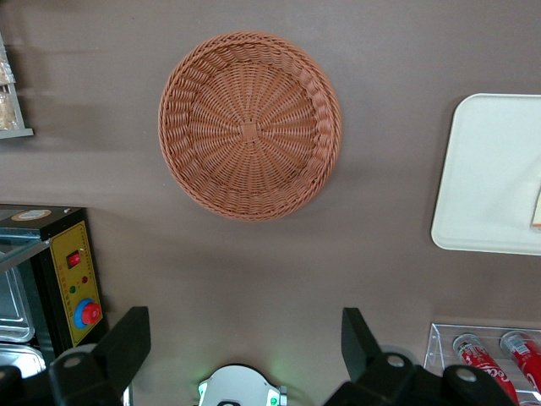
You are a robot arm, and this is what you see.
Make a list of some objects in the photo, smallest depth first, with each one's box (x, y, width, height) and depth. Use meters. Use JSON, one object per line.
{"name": "white tray", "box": [432, 94, 109, 161], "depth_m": 0.550}
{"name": "round wicker basket", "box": [159, 31, 183, 190], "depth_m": 0.553}
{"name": "gray rack", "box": [0, 34, 34, 105], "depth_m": 0.592}
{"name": "red soda can", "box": [453, 334, 65, 69], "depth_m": 0.613}
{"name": "clear plastic container", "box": [424, 323, 117, 81], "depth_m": 0.661}

